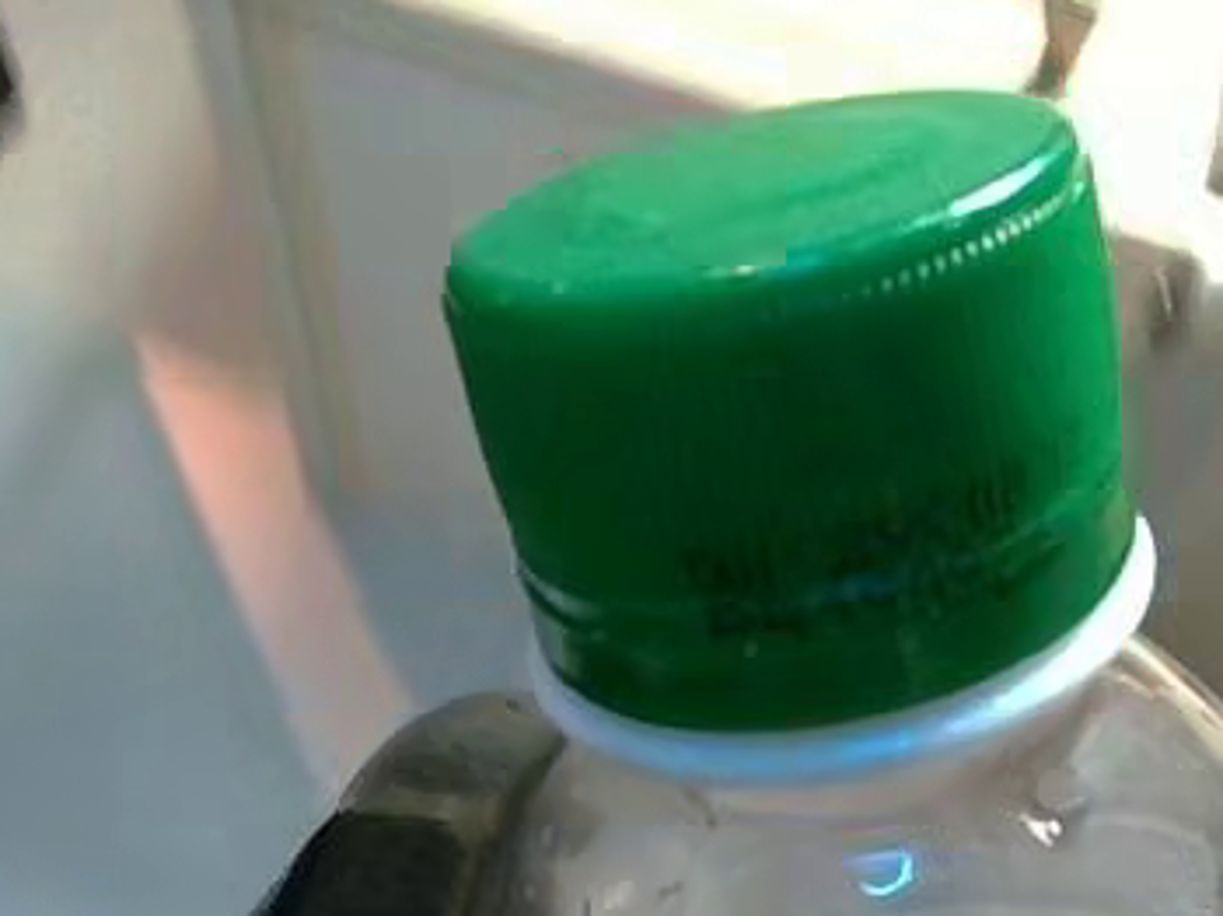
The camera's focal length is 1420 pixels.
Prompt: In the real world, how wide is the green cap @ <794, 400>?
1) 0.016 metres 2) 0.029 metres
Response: 2)

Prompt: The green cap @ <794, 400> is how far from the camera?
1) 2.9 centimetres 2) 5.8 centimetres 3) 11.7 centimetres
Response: 2)

